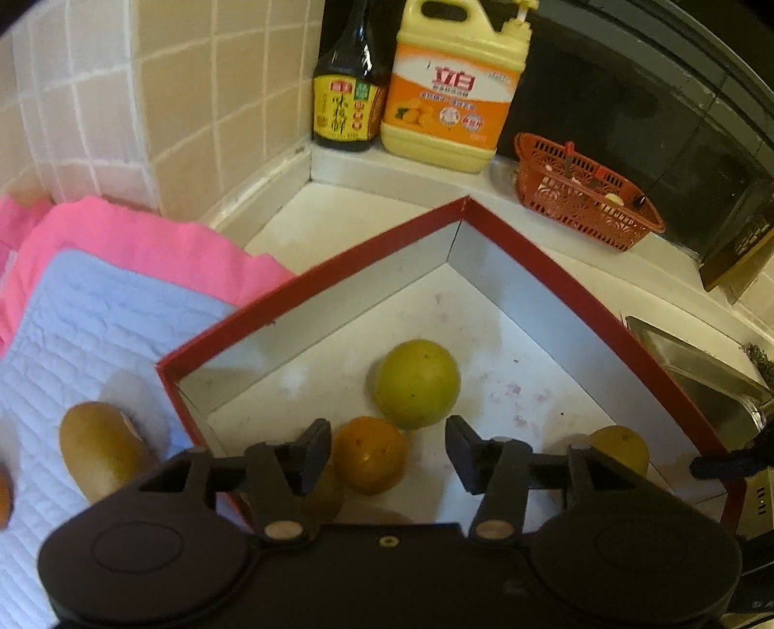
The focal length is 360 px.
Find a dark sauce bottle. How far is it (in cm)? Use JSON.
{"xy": [350, 75], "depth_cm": 31.4}
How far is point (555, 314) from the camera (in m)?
0.225
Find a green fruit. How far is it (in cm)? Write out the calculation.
Pixel: (417, 379)
Endpoints: (383, 360), (451, 408)
Size in pixels = √((451 - 383)² + (408 - 360)²) = 83 px
Actual size ≈ 4.5 cm
Distance from the camera = focal length × actual size / size in pixels = 360 × 4.5 / 83 = 19.5 cm
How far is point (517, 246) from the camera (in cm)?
22.1
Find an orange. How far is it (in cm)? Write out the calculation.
Pixel: (369, 453)
Endpoints: (362, 494), (375, 417)
Size in pixels = √((375 - 362)² + (494 - 417)²) = 78 px
Actual size ≈ 3.9 cm
Distance from the camera = focal length × actual size / size in pixels = 360 × 3.9 / 78 = 18.0 cm
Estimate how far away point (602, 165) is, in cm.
40.0
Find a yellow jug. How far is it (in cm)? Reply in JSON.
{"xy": [455, 73], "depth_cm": 30.2}
